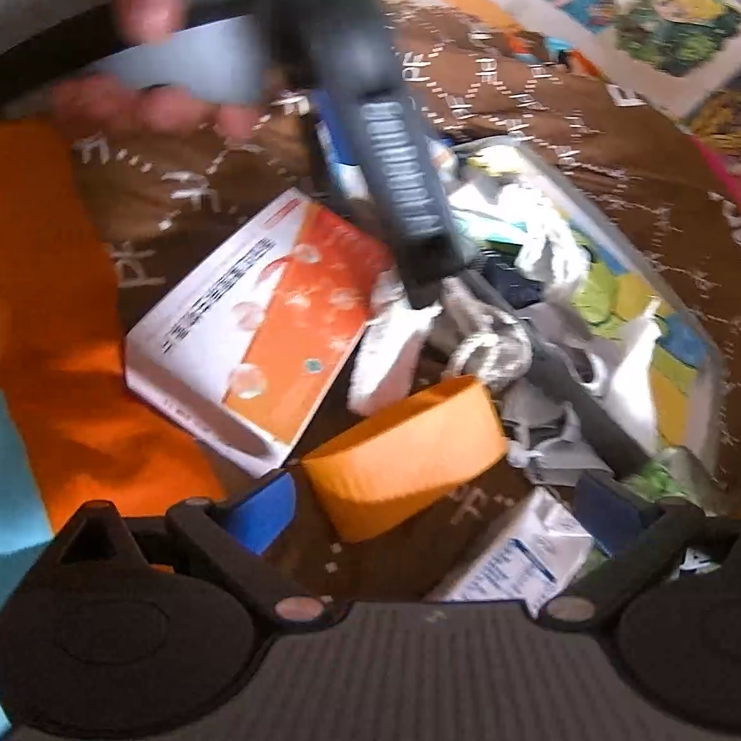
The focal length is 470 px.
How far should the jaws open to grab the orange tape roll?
~4.6 centimeters
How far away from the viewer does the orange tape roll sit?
~18.6 centimeters
